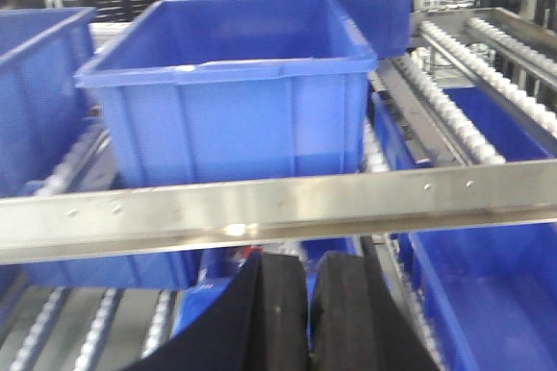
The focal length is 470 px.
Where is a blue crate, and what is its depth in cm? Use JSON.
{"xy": [218, 88], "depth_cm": 58.9}
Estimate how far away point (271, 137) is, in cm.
63.0
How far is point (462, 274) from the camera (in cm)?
129.5
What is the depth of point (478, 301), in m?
1.205
